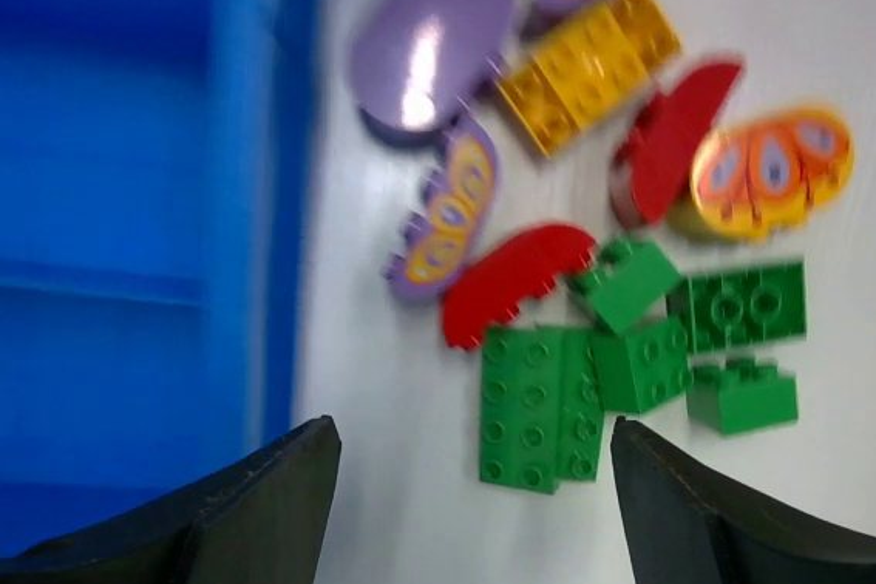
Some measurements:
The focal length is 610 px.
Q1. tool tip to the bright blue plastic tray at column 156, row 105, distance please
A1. approximately 16.7 cm

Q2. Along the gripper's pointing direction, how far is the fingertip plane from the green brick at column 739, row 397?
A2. approximately 5.3 cm

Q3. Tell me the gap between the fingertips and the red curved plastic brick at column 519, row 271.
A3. approximately 7.9 cm

